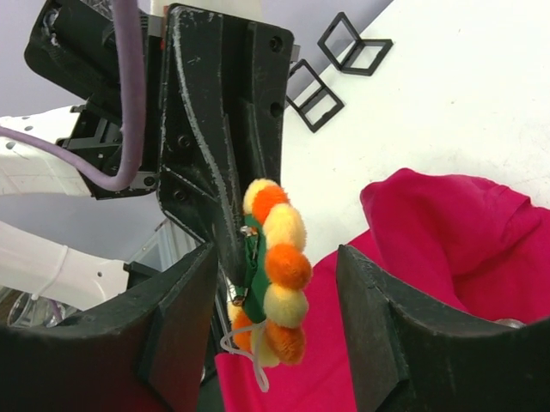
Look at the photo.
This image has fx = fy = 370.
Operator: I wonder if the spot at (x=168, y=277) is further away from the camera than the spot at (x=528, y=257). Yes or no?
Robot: No.
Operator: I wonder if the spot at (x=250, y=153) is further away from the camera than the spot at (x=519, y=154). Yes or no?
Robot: No.
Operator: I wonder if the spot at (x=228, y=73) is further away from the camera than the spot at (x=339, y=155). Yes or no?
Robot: No.
